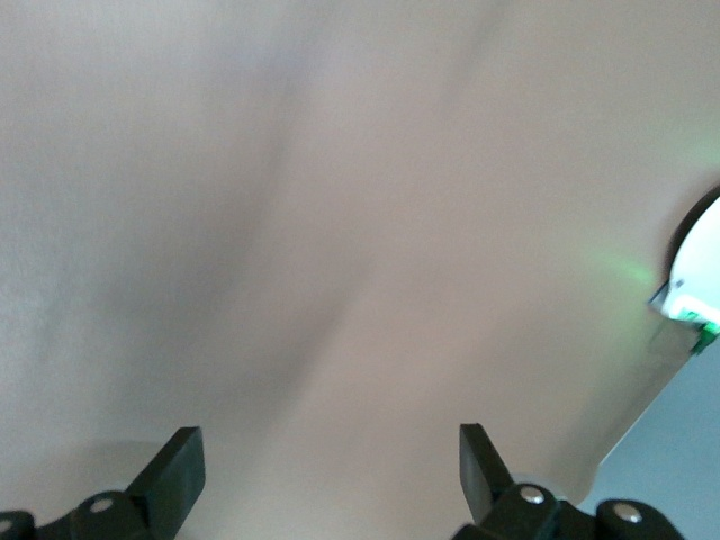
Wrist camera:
How far away does point x=456, y=349 sit from the point where this was shot? (in inches) Return JSON. Answer: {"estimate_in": 15.0}
What's the range from the camera to point x=542, y=169? (in inches) Return JSON. Answer: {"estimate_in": 12.6}
Guess how far point x=275, y=434 is from the lens. (in inches) Return JSON. Answer: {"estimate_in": 13.5}
Is it the case that point x=619, y=281 is closer to the camera than point x=410, y=223? Return JSON. Answer: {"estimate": false}
Work out how far point x=302, y=170 is from the camera's viewpoint. (in inches) Return JSON. Answer: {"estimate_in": 9.9}
Estimate the real-world distance between point x=302, y=170 and point x=542, y=169. (in inches) Return JSON. Answer: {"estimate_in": 7.2}
